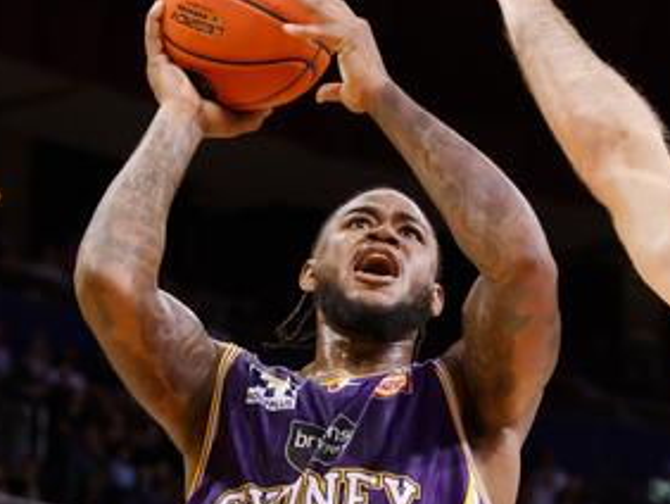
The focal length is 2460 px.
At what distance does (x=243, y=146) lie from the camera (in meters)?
28.0

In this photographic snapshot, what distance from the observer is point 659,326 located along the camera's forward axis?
3174 centimetres

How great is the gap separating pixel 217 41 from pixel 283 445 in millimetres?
1006

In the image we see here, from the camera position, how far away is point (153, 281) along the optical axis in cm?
549

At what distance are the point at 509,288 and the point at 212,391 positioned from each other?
72cm

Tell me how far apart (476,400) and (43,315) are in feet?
65.2

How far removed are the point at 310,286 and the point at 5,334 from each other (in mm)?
19209

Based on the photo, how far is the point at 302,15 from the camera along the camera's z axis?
5773 millimetres

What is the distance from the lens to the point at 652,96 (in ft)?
90.6

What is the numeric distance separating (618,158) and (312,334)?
219cm

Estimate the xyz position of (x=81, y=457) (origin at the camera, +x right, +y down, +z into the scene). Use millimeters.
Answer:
(-2307, 1873, 22446)

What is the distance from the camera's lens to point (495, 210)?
533cm

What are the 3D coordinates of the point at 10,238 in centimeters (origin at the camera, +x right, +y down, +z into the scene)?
(-371, -15, 2832)

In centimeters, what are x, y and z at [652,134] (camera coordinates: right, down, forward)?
(50, -19, 392)

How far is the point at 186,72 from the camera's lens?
587 centimetres

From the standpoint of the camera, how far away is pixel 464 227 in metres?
5.31

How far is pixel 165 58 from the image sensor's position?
590 cm

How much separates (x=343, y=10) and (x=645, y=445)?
23.5 metres
